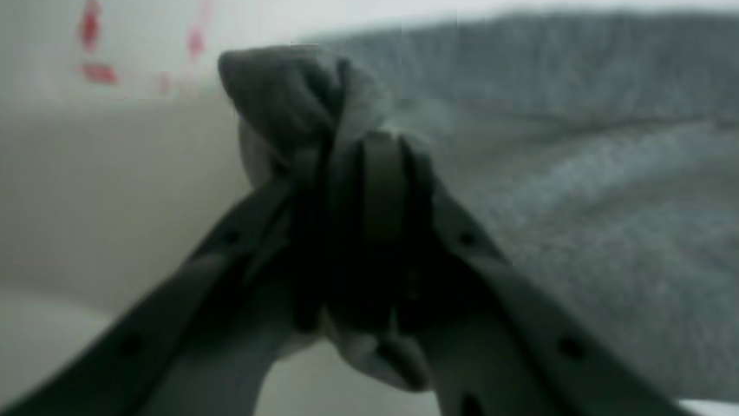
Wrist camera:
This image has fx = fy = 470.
Looking through the camera, the point at (582,194) is about 0.277 metres away.
Of the point at (531,389) and the point at (125,27), the shallower in depth is the point at (531,389).
As far as I can tell, the point at (87,26) is 0.323 metres from the camera.
Looking through the camera, the point at (737,120) is about 0.308 metres away.
From the lens, the point at (149,118) is about 0.307 metres away.
